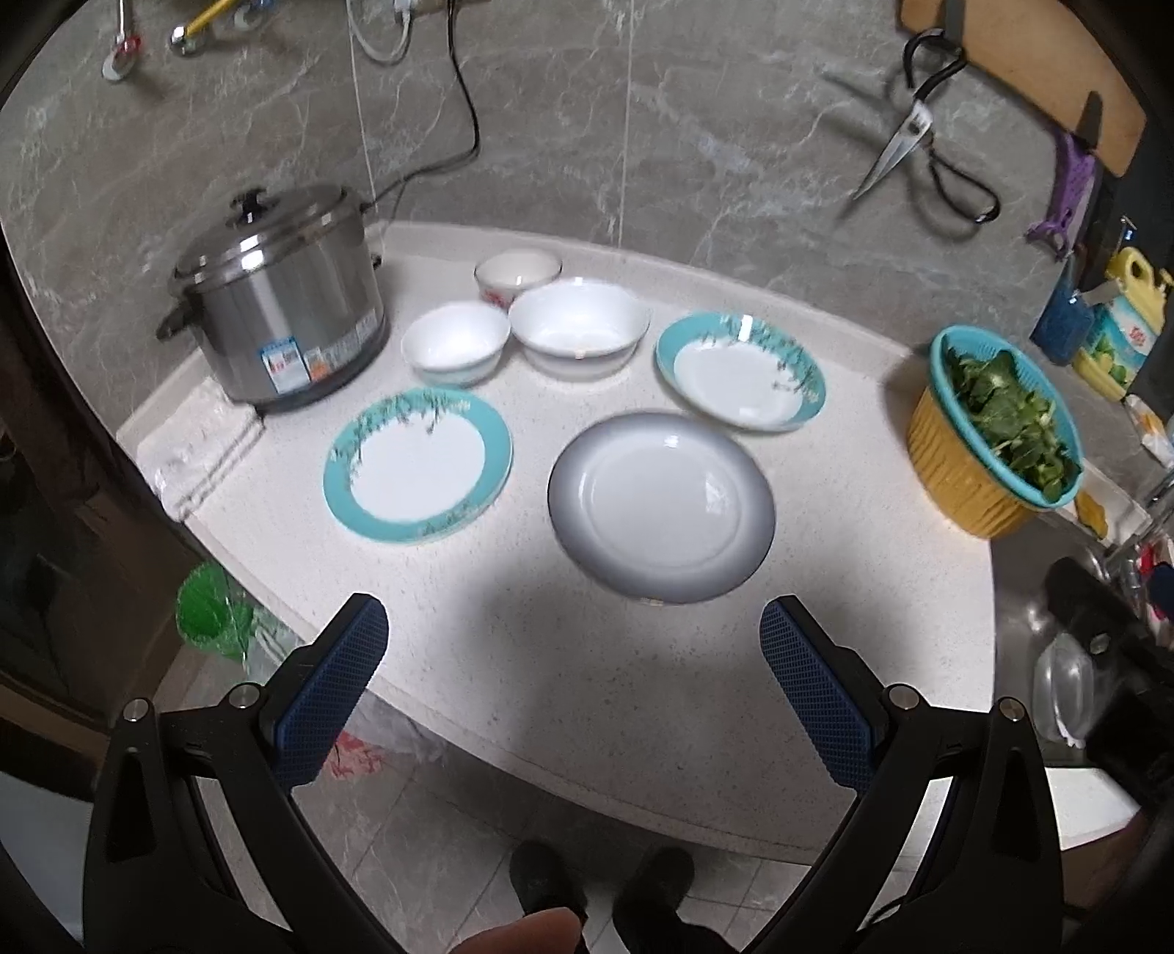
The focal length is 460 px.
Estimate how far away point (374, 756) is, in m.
0.974
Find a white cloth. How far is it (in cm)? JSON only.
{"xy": [210, 432], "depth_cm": 42.9}
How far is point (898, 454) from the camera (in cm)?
47.7
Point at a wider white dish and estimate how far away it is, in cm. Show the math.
Pixel: (662, 508)
Edge pixels: (548, 496), (775, 518)
Size in pixels = sqrt((775 - 548)**2 + (518 - 496)**2) = 228 px
Physical size ~ 21.4 cm
Distance = focal length * physical size / size in pixels = 460 * 21.4 / 228 = 43.2 cm
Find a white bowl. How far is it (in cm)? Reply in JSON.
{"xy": [580, 329], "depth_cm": 58.2}
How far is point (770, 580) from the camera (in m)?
0.379
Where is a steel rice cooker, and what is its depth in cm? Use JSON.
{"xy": [275, 289], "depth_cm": 36.0}
